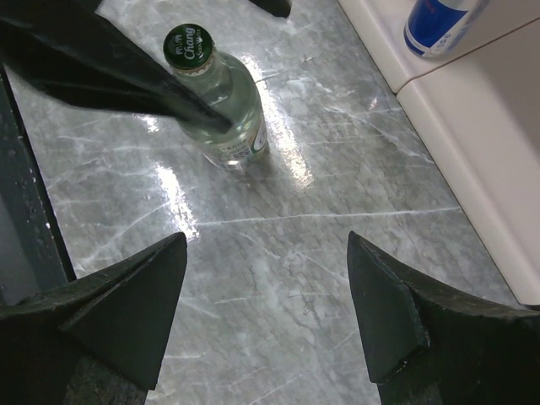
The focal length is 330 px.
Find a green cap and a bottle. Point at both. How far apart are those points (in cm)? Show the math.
Green cap: at (188, 45), depth ≈ 17.5 cm
Bottle: at (216, 76), depth ≈ 19.1 cm
Offset across the image ≈ 1.6 cm
Depth offset = 19.1 − 17.5 = 1.6 cm
Total distance = √(offset across the image² + depth offset²) = √(1.6² + 1.6²) = 2.3 cm
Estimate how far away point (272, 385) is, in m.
0.305
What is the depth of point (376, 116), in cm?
33.9
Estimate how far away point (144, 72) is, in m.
0.128
